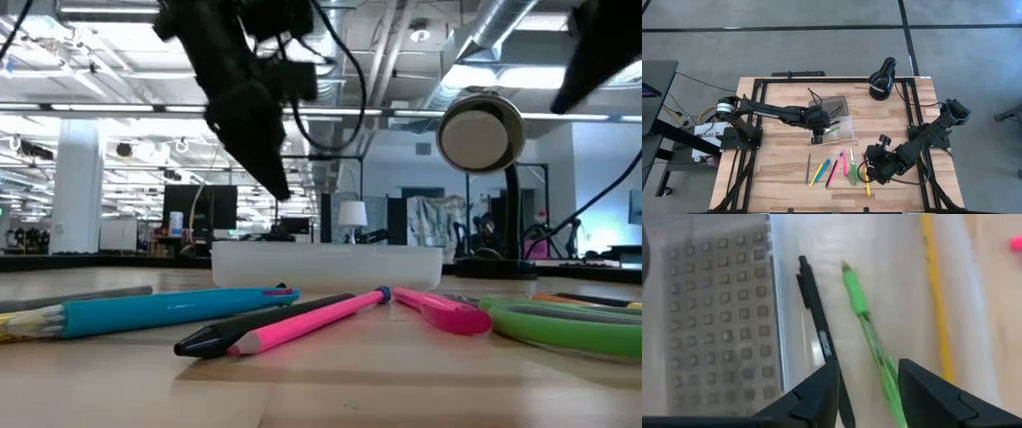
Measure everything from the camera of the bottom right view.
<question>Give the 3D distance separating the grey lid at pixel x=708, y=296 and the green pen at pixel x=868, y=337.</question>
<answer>146 millimetres</answer>
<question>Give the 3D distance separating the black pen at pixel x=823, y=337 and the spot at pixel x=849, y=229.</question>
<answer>94 millimetres</answer>
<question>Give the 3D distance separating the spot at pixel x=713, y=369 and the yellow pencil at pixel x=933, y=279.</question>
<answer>193 millimetres</answer>
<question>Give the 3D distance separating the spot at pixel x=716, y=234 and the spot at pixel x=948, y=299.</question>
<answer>208 millimetres</answer>
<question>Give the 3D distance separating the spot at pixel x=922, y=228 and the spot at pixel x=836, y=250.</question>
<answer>71 millimetres</answer>
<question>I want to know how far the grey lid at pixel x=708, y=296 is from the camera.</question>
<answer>225 millimetres</answer>
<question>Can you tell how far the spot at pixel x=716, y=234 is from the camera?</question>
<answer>232 millimetres</answer>
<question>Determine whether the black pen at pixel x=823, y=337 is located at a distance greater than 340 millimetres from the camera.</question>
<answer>nope</answer>
